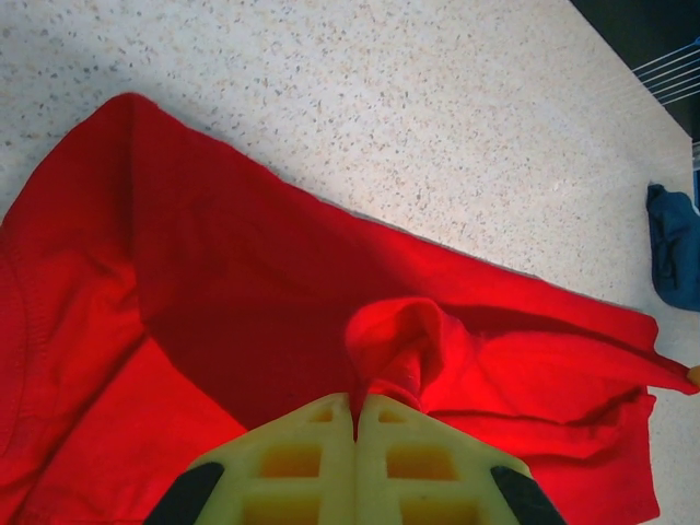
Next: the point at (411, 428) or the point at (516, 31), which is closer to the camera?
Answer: the point at (411, 428)
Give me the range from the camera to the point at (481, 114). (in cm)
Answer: 39.7 centimetres
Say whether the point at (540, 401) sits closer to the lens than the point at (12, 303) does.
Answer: no
